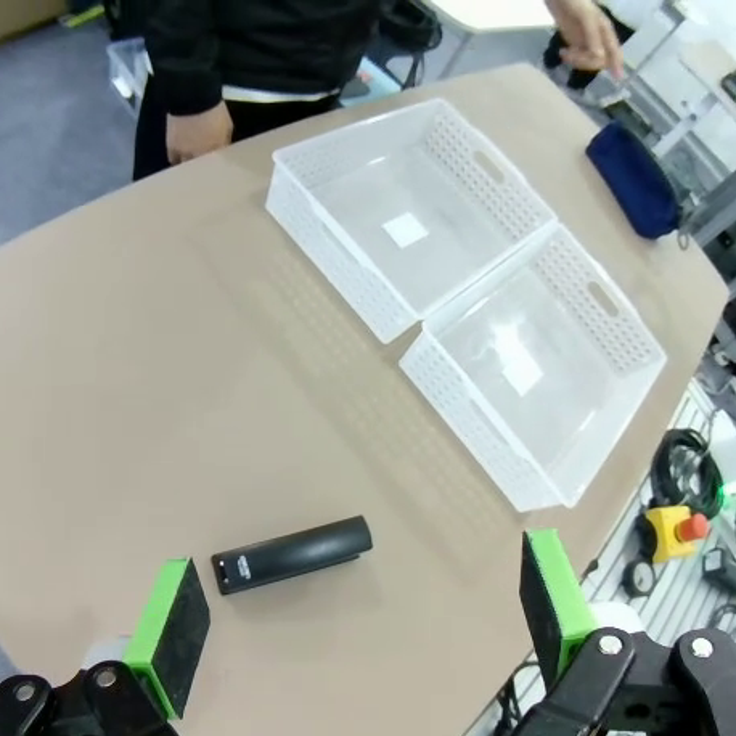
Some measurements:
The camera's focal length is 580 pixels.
Question: Along whichever side is longest, how long is the stapler (millimeters)? Number only.
Answer: 121

